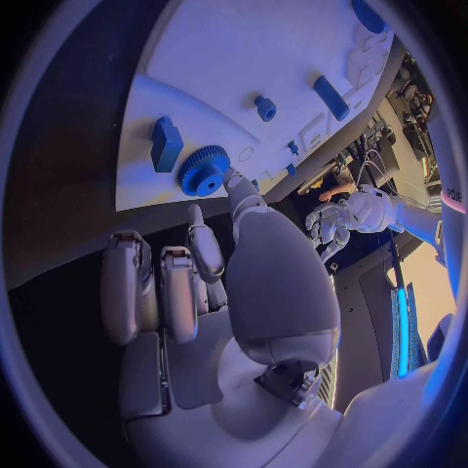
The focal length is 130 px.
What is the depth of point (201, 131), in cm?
9.8
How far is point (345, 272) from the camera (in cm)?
226.3
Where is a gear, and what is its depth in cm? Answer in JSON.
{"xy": [203, 171], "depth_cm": 12.4}
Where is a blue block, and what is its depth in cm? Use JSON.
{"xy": [166, 141], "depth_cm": 6.2}
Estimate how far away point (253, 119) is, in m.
0.103
